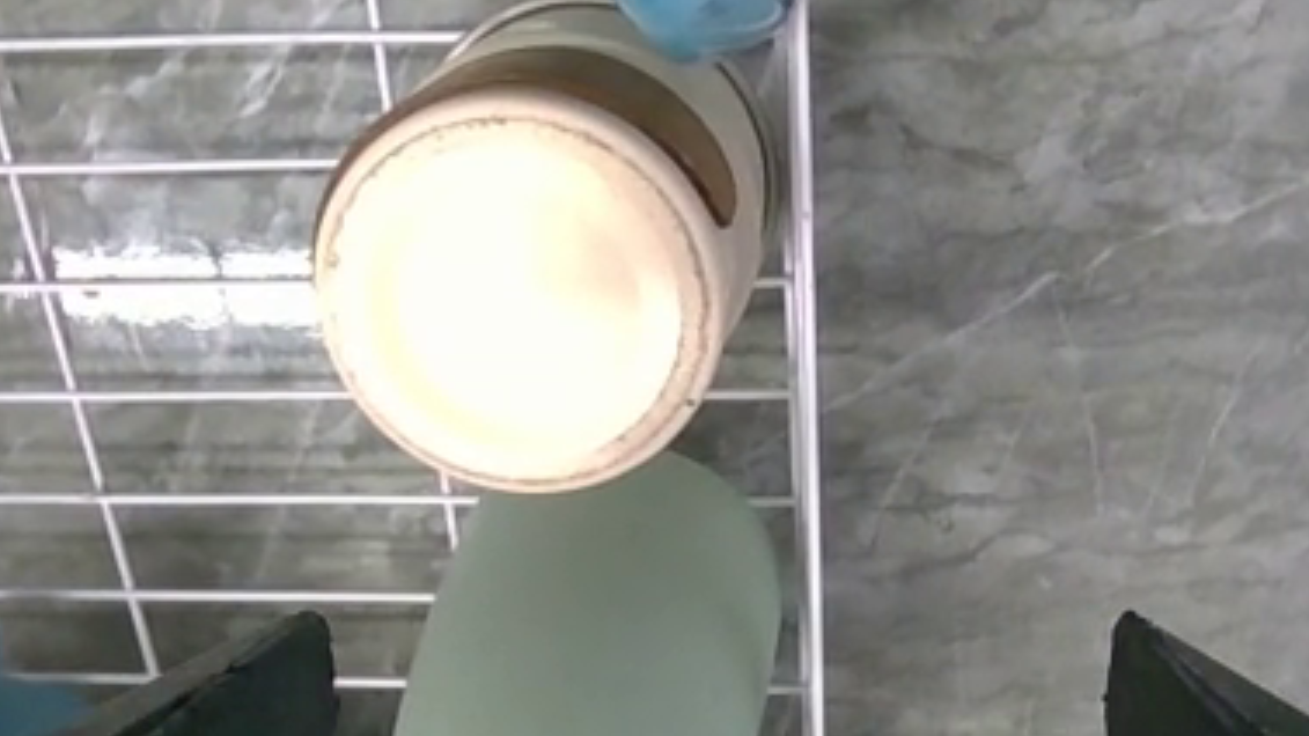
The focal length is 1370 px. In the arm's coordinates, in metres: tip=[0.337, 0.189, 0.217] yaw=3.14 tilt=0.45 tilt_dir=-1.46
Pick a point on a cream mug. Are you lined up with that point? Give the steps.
Cream mug: pixel (543, 230)
Going straight down, the gripper lands at: (791, 215)
Error right in the image ≈ -0.031 m
Error up in the image ≈ 0.029 m
Image right, in the arm's axes = (cos(yaw), sin(yaw)) = (cos(3.14), sin(3.14)) = (-1.000, 0.002)
Image up, in the arm's axes = (-sin(yaw), cos(yaw)) = (-0.002, -1.000)
Move = error right × image right + error up × image up = -0.031 × (-1.000, 0.002) + 0.029 × (-0.002, -1.000) = (0.031, -0.029) m
Goal = tip + move = (0.337, 0.189) + (0.031, -0.029) = (0.368, 0.160) m
Distance to move = √(0.031² + (-0.029)²) = 0.042 m
Lined up (within 0.02 m)? 0.042 ≥ 0.02, so no
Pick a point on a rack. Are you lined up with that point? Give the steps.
Rack: pixel (5, 484)
Going straight down, the gripper lands at: (791, 215)
Error right in the image ≈ -0.218 m
Error up in the image ≈ -0.075 m
Image right, in the arm's axes = (cos(yaw), sin(yaw)) = (cos(3.14), sin(3.14)) = (-1.000, 0.002)
Image up, in the arm's axes = (-sin(yaw), cos(yaw)) = (-0.002, -1.000)
Move = error right × image right + error up × image up = -0.218 × (-1.000, 0.002) + (-0.075) × (-0.002, -1.000) = (0.218, 0.075) m
Goal = tip + move = (0.337, 0.189) + (0.218, 0.075) = (0.555, 0.264) m
Distance to move = √(0.218² + 0.075²) = 0.231 m
Lined up (within 0.02 m)? 0.231 ≥ 0.02, so no
